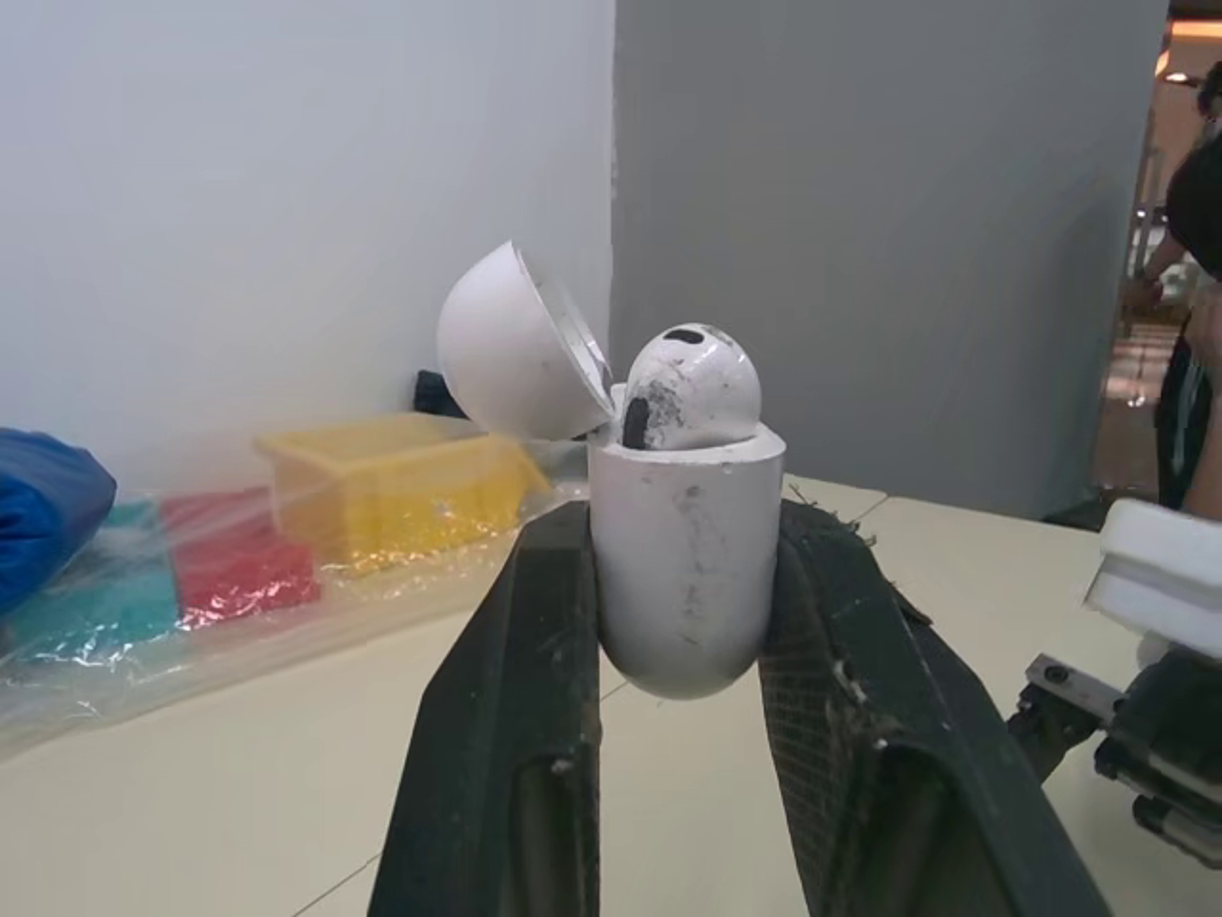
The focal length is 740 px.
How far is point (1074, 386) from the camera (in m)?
0.806
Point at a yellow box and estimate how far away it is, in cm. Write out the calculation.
Pixel: (392, 488)
Opposite edges: (277, 511), (537, 467)
Size in the image = √((537 − 277)² + (511 − 467)²) = 264 px
True size ≈ 19.2 cm
Depth = focal length × true size / size in the image = 740 × 19.2 / 264 = 53.8 cm
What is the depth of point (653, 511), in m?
0.074
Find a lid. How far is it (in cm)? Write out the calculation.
Pixel: (524, 363)
Opposite edges: (465, 275), (569, 437)
Size in the image = √((569 − 465)² + (437 − 275)²) = 193 px
True size ≈ 2.0 cm
Depth = focal length × true size / size in the image = 740 × 2.0 / 193 = 7.7 cm
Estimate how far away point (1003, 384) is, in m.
0.815
